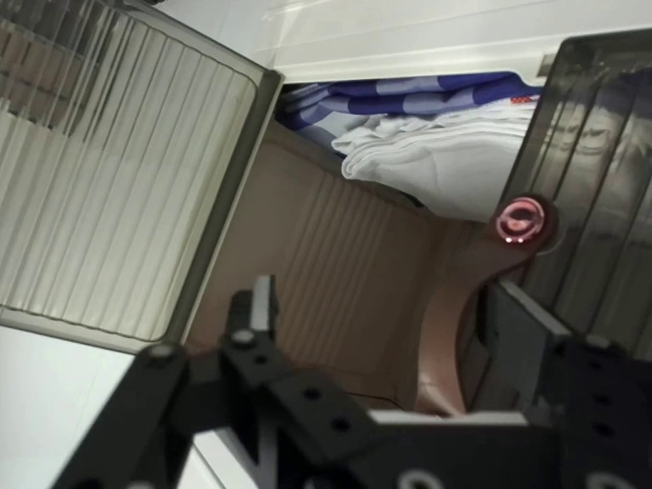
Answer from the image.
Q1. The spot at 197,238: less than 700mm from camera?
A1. Yes

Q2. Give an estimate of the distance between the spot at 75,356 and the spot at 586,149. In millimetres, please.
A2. Around 1422mm

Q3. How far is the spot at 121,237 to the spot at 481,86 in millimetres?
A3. Around 220mm

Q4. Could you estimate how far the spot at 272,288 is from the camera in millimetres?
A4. Around 153mm

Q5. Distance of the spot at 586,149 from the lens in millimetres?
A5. Around 155mm

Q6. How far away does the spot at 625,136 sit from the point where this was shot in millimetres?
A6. Around 150mm

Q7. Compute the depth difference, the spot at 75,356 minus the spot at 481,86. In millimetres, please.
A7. Around 1082mm

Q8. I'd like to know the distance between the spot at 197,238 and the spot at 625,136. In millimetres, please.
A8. Around 246mm

